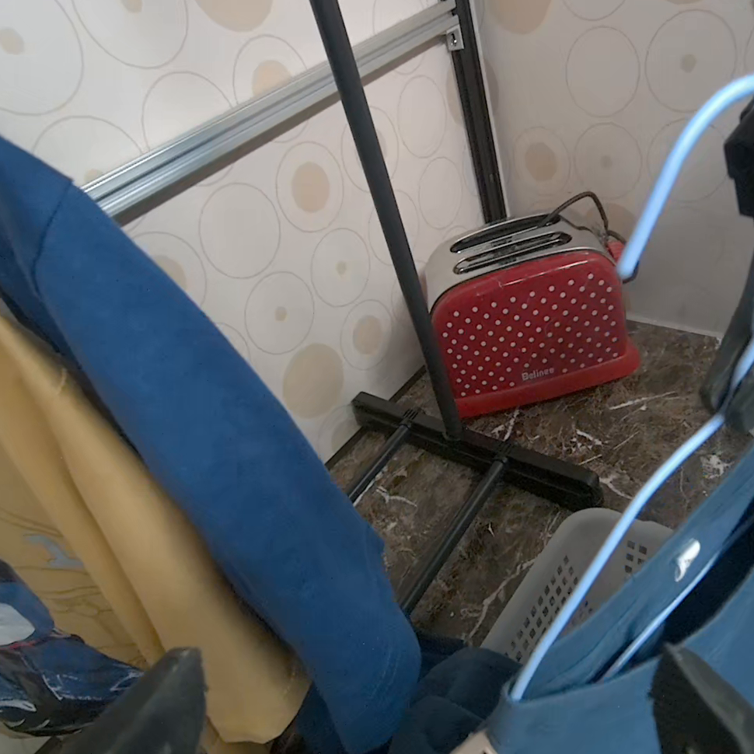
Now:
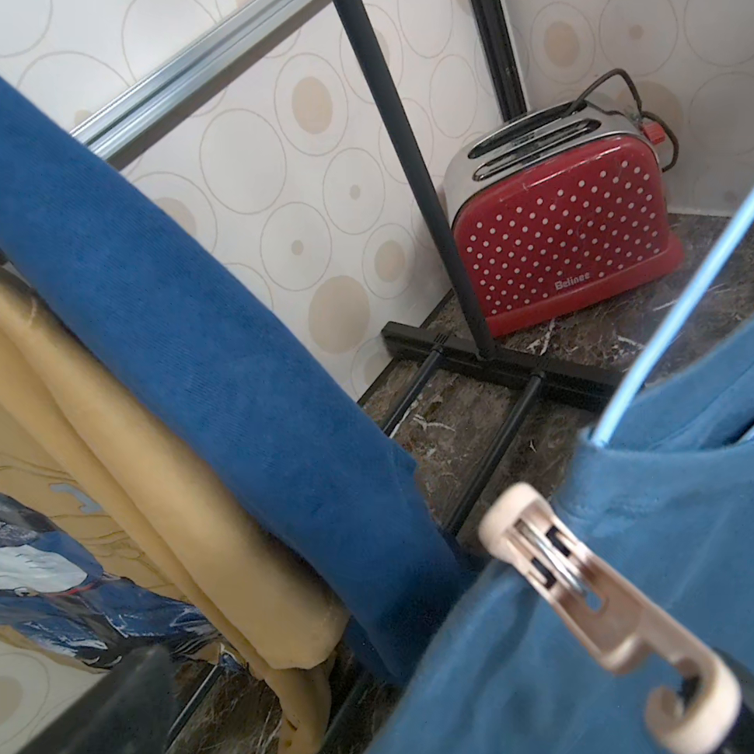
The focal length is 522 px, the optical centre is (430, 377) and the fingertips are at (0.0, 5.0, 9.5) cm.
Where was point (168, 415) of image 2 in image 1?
[182, 490]
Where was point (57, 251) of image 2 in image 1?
[115, 343]
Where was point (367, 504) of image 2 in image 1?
[343, 581]
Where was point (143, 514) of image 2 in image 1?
[125, 574]
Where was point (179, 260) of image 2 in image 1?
[211, 353]
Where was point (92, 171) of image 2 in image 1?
[154, 279]
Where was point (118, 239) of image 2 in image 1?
[166, 335]
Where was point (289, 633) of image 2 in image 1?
[248, 704]
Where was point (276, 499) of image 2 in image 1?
[267, 572]
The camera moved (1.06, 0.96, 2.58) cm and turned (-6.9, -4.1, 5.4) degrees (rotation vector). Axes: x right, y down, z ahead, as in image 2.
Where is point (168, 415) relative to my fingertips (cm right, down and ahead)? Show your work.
Same point in image 1: (182, 490)
Lens distortion: small
Without the rotation = (182, 490) rotated by (6.9, 4.1, -5.4) degrees = (239, 443)
Shift in x = 239 - 168 = 71 px
Pixels from centre = 239 - 430 = -191 px
Depth = (focal length * move right - pixels from centre * move ahead) / shift = (522 * 1.06 - (-191) * 2.58) / 71 = (553.32 - (-492.78)) / 71 = 1046.1 / 71 = 14.7 cm
Right of the camera = (x - centre x) * depth / focal length = (168 - 430) * 14.7 / 522 = -7.4 cm
Down from the camera = (y - centre y) * depth / focal length = (415 - 377) * 14.7 / 522 = 1.1 cm
From the fingertips = (right, down, depth) - fingertips = (-7.4, 1.1, 14.7) - (0.0, 5.0, 9.5) = (-7.4, -3.9, 5.2) cm
Between the fingers? no
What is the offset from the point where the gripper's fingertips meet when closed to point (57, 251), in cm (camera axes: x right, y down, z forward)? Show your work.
Same point in image 1: (115, 343)
Lens distortion: small
Without the rotation = (115, 343) rotated by (6.9, 4.1, -5.4) degrees = (156, 309)
Shift in x = 156 - 57 = 99 px
Pixels from centre = 156 - 430 = -274 px
Depth = (focal length * move right - pixels from centre * move ahead) / shift = (522 * 1.06 - (-274) * 2.58) / 99 = (553.32 - (-706.92)) / 99 = 1260.24 / 99 = 12.7 cm
Right of the camera: about -9.1 cm
Down from the camera: about -2.9 cm
From the fingertips = (right, down, depth) - fingertips = (-9.1, -2.9, 12.7) - (0.0, 5.0, 9.5) = (-9.1, -7.9, 3.2) cm
Between the fingers? no
